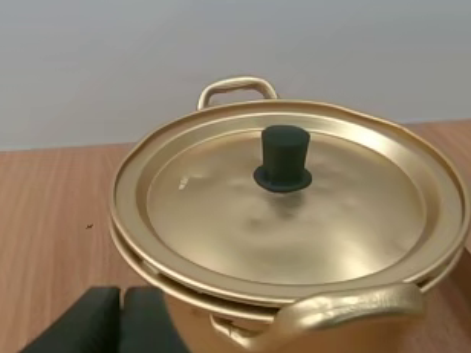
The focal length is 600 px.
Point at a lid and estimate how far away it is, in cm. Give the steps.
Position in the image: (274, 200)
Edges: (132, 153), (447, 257)
Apparent size = sqrt((447 - 132)^2 + (257 - 153)^2) = 332 px
Real size ≈ 16.3 cm
Depth = focal length * real size / apparent size = 600 * 16.3 / 332 = 29.5 cm
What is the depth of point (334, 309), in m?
0.195
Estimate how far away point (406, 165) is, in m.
0.304
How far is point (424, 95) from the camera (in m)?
0.491
